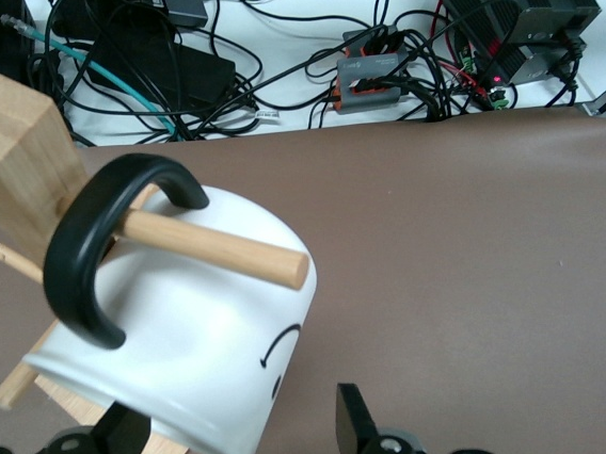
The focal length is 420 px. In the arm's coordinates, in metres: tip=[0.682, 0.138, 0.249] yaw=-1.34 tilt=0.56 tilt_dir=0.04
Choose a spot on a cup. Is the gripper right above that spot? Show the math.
Cup: pixel (189, 347)
Going straight down, the gripper lands at: (241, 412)
Offset right in the image: about -0.019 m
Offset up in the image: about 0.016 m
Image right, in the arm's axes = (cos(yaw), sin(yaw)) = (cos(-1.34), sin(-1.34)) = (0.229, -0.973)
Image up, in the arm's axes = (-sin(yaw), cos(yaw)) = (0.973, 0.229)
Move = offset right * image right + offset up * image up = -0.019 * (0.229, -0.973) + 0.016 * (0.973, 0.229) = (0.011, 0.022) m
Goal = tip + move = (0.682, 0.138) + (0.011, 0.022) = (0.693, 0.160) m
Distance to move = sqrt(0.011^2 + 0.022^2) = 0.025 m
Lined up (within 0.02 m)? 0.025 >= 0.02, so no
